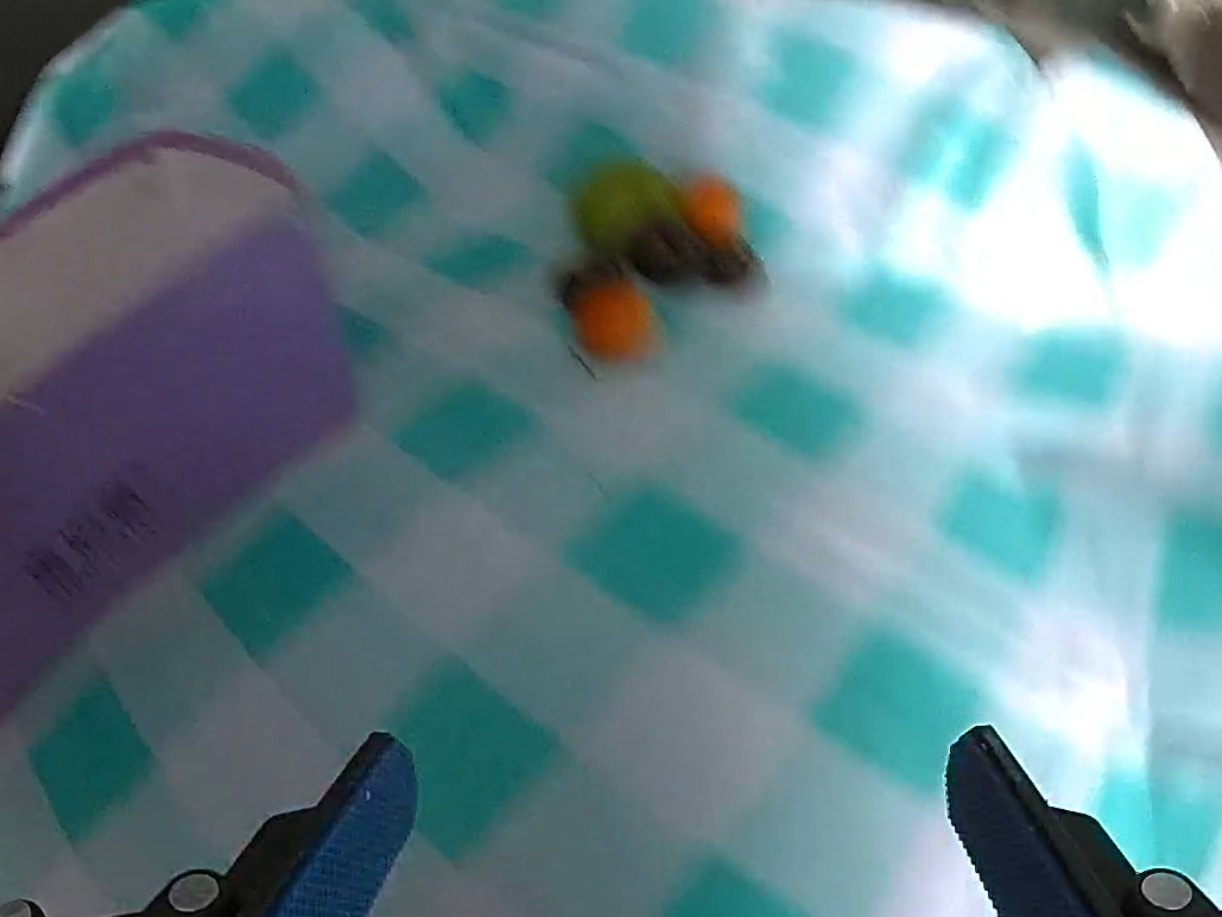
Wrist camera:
<question>Is the small orange located at (x=611, y=317) wider than a width of 0.03 m?
A: Yes
B: No</question>
<answer>A</answer>
<question>To end up at the small orange located at (x=611, y=317), should the teal-and-white checked cloth located at (x=1080, y=441) be nudged left or right?
A: left
B: right</question>
<answer>A</answer>
